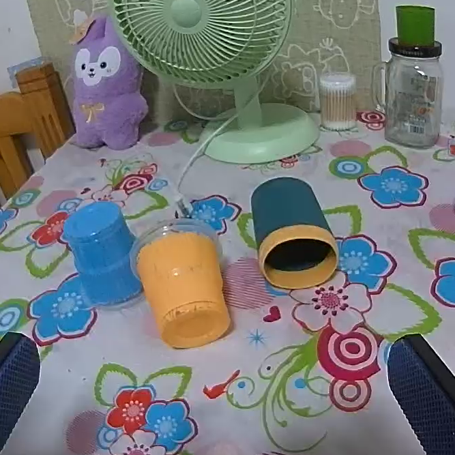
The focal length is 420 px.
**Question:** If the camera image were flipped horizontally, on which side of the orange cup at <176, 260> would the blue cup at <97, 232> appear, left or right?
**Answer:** Right

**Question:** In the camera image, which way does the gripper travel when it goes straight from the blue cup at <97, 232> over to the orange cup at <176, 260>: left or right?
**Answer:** Right

